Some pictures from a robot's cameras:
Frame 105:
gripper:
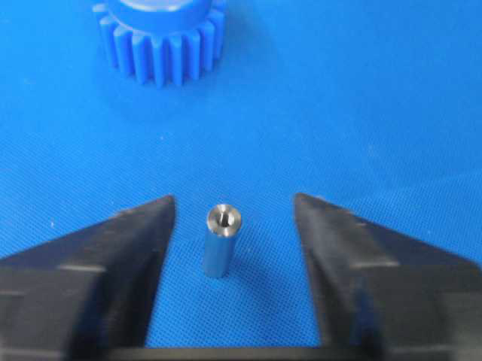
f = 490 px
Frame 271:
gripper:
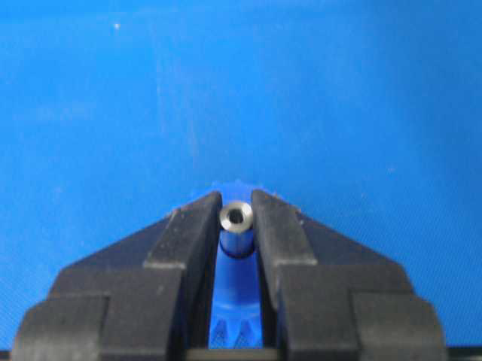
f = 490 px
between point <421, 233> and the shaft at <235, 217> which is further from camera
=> point <421, 233>
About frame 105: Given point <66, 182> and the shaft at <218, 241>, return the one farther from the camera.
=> point <66, 182>
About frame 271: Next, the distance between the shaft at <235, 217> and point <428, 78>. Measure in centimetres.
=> 17.9 cm
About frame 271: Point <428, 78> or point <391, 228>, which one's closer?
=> point <391, 228>
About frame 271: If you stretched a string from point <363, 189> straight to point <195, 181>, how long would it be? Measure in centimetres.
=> 8.1 cm
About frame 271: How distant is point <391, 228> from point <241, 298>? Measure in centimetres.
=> 9.7 cm
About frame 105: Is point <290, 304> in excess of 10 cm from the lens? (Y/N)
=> Y
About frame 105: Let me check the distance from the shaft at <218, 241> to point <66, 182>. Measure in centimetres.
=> 8.7 cm
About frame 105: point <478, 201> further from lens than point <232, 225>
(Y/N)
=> Y
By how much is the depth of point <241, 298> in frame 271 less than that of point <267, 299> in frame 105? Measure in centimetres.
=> 3.2 cm
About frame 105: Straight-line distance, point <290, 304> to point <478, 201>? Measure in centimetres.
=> 10.7 cm
